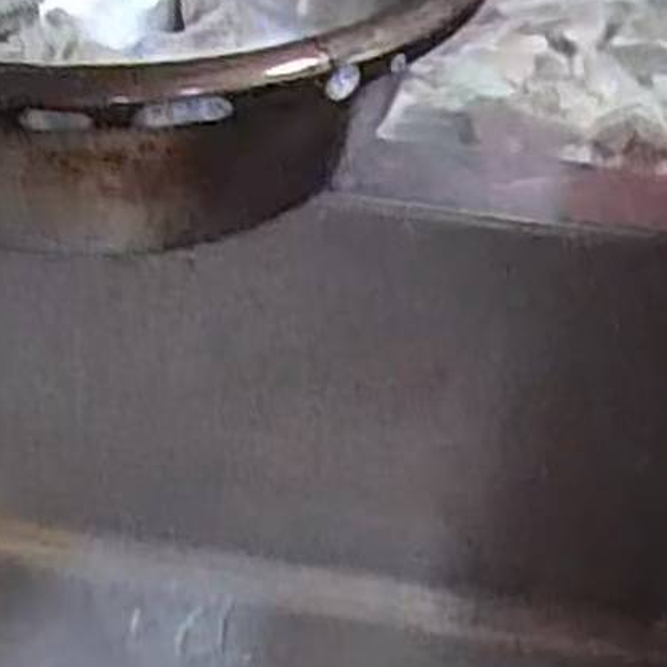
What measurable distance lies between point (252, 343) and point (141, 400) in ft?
0.22

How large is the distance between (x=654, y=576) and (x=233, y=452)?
0.720ft

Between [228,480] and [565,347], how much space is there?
184 millimetres

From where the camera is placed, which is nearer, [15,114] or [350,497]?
[15,114]

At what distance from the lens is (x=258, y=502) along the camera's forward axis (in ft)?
2.12

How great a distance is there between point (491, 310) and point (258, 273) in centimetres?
10.5

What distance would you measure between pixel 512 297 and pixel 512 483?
110 mm

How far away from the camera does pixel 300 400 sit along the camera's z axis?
613mm

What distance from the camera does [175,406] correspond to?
2.046 feet

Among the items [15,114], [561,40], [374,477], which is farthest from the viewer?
[561,40]

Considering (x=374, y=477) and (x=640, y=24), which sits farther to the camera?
(x=640, y=24)

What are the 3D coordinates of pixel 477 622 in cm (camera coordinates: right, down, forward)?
(7.4, 15.0, 65.5)

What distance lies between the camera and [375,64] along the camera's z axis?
405mm

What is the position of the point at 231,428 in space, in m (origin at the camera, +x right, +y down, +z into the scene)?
(-0.050, 0.047, 0.627)

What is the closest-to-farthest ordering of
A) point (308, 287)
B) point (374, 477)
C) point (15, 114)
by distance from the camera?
point (15, 114), point (308, 287), point (374, 477)

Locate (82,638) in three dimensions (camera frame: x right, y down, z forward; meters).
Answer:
(-0.129, 0.157, 0.648)

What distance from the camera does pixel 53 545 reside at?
67.0 centimetres

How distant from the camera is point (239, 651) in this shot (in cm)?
65.1

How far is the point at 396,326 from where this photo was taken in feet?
1.91

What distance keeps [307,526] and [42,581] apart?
0.14 meters

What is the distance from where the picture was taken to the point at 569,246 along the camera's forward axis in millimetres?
535

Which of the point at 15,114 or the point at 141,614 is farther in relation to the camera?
the point at 141,614

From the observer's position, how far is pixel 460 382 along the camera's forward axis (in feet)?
1.96
